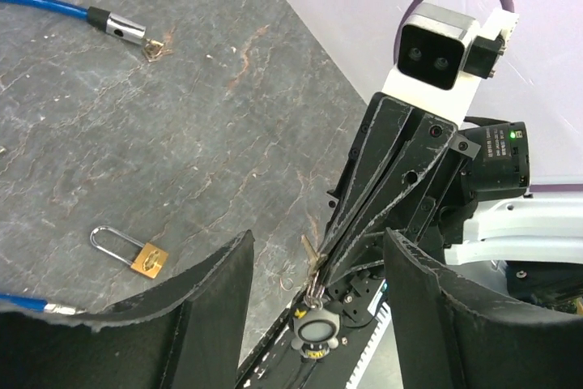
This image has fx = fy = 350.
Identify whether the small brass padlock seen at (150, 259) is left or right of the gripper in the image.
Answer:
left
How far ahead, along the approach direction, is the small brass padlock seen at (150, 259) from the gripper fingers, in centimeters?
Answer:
9.6
